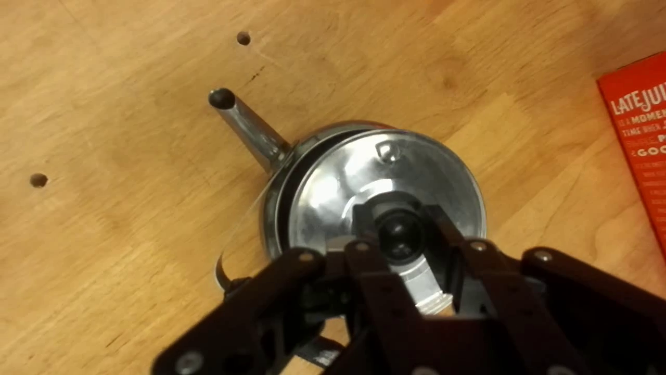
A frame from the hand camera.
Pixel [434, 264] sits 15.9cm from the camera.
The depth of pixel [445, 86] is 28.8cm.
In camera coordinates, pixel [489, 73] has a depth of 29.5cm.
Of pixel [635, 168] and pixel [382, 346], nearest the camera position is pixel [382, 346].
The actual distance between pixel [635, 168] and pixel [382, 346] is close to 33.0cm.
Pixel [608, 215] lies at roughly 30.7cm from the camera.
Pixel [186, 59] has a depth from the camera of 25.9cm.
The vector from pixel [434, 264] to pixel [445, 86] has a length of 17.4cm.
